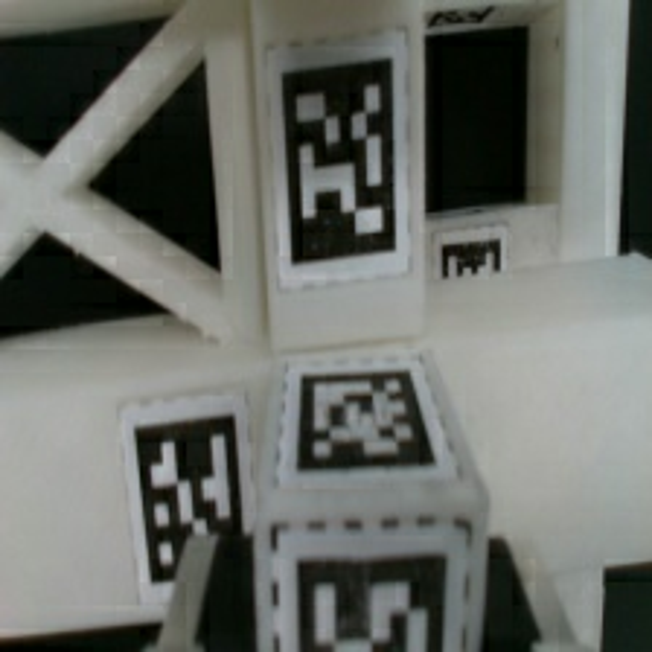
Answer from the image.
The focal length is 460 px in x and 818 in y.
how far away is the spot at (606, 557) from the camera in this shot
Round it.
10 cm

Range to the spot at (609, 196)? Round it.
16 cm

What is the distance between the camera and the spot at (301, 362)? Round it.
9 cm

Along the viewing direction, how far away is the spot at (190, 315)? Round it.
10 cm

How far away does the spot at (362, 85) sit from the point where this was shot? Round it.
8 cm

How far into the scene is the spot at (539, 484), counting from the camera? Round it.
10 cm

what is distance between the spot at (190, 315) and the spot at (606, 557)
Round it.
9 cm

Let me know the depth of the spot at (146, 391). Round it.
9 cm

